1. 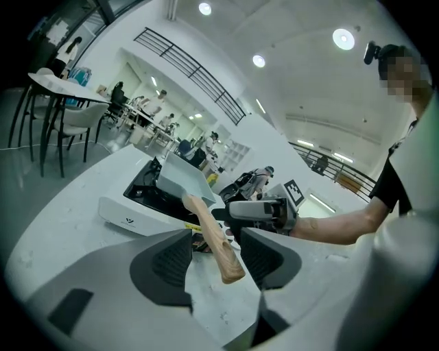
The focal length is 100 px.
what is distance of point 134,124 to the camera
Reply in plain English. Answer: Maybe 2.06 meters.
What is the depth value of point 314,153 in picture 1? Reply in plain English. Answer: Estimated at 3.31 meters.
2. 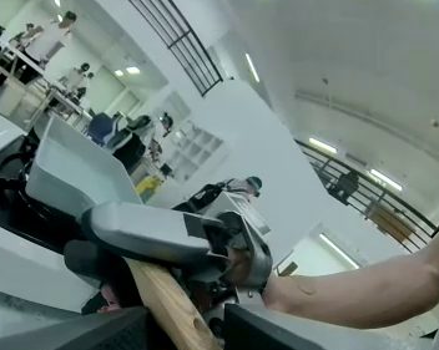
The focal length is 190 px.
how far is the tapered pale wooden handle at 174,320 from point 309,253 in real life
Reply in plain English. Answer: It comes to 4.87 meters.
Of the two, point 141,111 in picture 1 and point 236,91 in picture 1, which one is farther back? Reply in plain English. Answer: That would be point 236,91 in picture 1.
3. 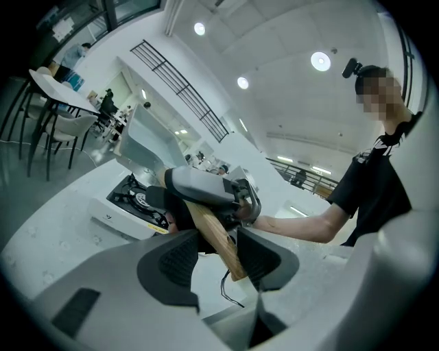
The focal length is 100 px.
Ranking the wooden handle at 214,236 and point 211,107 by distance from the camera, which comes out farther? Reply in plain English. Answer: Point 211,107, by depth.
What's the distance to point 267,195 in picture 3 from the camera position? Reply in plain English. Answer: Somewhere near 2.40 meters.
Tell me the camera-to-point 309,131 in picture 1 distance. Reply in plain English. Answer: Point 309,131 in picture 1 sits about 4.70 meters away.
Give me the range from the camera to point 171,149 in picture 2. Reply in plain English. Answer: It's 4.00 meters away.
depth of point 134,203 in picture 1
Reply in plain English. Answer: Around 0.16 meters.
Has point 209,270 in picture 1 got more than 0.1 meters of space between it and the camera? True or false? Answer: True.
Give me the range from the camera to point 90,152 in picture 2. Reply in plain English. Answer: It's about 0.30 meters away.
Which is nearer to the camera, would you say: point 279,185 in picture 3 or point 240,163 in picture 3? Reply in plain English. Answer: The nearer one is point 279,185 in picture 3.
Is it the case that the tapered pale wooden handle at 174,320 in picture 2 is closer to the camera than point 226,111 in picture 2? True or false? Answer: True.
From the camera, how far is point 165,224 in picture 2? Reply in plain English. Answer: Maybe 0.12 meters.
